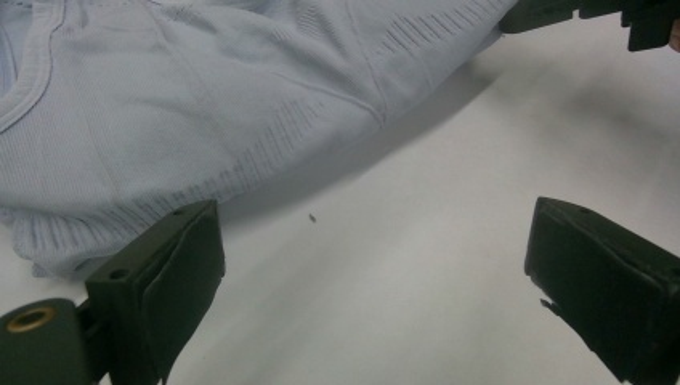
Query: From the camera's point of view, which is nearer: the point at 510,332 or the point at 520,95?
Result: the point at 510,332
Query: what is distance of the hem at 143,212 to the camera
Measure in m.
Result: 0.12 meters
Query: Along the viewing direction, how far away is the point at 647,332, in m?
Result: 0.06 meters
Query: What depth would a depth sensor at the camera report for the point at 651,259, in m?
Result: 0.07 meters
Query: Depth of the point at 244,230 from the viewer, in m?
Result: 0.17 meters
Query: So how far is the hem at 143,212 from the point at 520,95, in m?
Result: 0.25 meters
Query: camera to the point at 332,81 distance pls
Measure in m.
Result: 0.18 meters
